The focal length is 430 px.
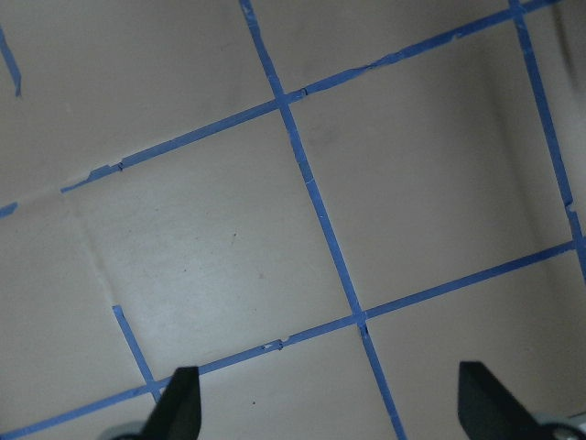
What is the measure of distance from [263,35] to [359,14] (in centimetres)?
9.5

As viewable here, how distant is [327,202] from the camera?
44.0 centimetres

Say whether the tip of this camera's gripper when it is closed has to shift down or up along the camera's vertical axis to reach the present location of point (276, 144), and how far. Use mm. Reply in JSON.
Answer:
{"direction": "up", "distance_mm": 134}

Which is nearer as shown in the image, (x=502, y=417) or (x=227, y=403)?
(x=502, y=417)

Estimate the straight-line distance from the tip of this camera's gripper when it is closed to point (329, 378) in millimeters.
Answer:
334

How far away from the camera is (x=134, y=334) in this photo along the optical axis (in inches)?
18.62

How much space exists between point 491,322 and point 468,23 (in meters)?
0.30

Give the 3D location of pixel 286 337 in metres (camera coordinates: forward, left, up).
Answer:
(0.467, 0.010, -0.129)

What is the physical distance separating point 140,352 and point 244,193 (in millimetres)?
215

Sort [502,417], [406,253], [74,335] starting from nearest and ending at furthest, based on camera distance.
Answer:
[502,417]
[406,253]
[74,335]

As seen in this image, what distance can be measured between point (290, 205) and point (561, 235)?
0.918ft

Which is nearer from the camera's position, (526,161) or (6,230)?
(526,161)

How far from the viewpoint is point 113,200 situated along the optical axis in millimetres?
449

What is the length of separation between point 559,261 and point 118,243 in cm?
46.4

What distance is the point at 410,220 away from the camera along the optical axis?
44.0 cm

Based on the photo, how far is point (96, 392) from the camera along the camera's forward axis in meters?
0.49

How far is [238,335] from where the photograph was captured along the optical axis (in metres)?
0.47

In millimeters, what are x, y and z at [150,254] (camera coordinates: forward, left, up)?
(457, 155, -37)

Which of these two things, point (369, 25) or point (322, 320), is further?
point (322, 320)

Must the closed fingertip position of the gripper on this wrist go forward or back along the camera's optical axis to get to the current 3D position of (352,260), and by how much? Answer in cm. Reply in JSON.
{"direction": "forward", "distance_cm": 28.9}

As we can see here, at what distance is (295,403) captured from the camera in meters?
0.48

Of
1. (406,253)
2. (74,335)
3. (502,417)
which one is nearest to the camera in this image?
(502,417)

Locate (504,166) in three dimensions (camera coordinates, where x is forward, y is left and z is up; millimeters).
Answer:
(427, -211, 54)

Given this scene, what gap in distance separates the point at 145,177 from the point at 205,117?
0.09m

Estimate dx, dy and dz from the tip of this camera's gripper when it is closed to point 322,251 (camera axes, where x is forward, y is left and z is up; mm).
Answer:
(289, -18, 24)

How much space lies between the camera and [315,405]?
0.48 metres

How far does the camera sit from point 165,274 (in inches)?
18.12
